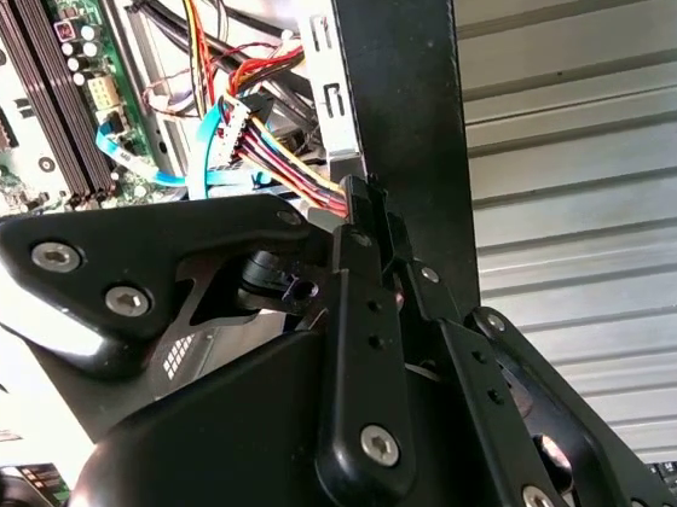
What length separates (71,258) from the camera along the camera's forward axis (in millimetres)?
75

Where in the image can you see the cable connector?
[246,134]

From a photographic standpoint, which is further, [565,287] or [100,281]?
[565,287]

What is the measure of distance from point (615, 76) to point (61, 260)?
13.53 inches

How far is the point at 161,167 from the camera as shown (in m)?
0.335

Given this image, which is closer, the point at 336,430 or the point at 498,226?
the point at 336,430

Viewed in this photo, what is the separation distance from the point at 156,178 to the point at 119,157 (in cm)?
2.5

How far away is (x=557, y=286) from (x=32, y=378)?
381 mm

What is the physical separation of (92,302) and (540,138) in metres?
0.324

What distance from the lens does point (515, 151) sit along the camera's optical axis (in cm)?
33.4

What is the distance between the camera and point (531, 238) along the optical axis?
0.364 meters

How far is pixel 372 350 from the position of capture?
0.279 feet

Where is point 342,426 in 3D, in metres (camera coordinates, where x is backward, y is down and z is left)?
(-0.067, 0.024, -0.001)

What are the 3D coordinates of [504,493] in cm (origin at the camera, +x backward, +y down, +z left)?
(-6.9, 3.5, -2.4)

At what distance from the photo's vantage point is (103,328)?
69mm

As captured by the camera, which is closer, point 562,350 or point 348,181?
point 348,181

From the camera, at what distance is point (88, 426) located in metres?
0.066

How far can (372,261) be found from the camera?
11.7 cm
